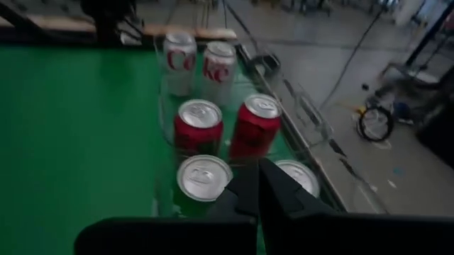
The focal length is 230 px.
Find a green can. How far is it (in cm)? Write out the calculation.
Position in the image: (203, 178)
Opposite edges: (188, 196), (216, 156)
Apparent size = √((216 − 188)² + (196 − 156)²) = 49 px
Actual size ≈ 5.1 cm
Distance = focal length × actual size ÷ apparent size = 230 × 5.1 ÷ 49 = 23.9 cm
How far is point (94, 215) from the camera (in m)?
0.303
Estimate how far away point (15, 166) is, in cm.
33.3
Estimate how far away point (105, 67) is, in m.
0.551
